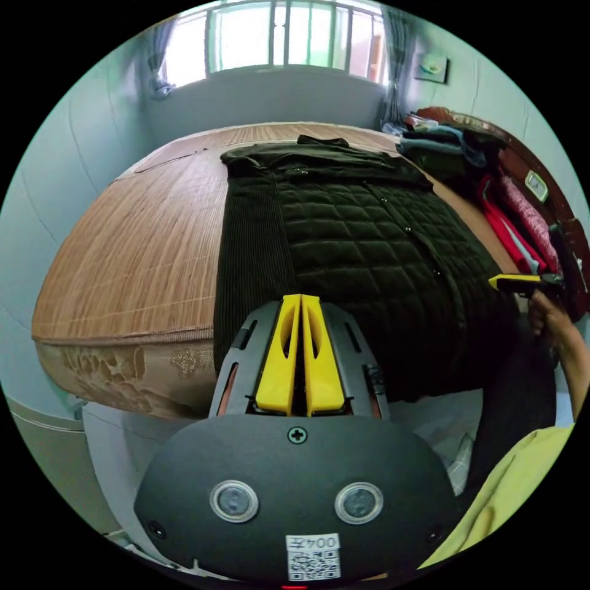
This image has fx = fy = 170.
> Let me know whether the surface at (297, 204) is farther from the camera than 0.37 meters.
Nope.
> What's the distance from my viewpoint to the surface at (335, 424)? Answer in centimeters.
4.8 centimeters.
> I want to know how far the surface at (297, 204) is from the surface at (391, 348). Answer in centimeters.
24.8 centimeters.
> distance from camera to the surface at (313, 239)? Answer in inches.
8.6 inches.
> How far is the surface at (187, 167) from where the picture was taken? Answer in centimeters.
42.2 centimeters.
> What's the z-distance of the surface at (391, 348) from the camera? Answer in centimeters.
16.0 centimeters.
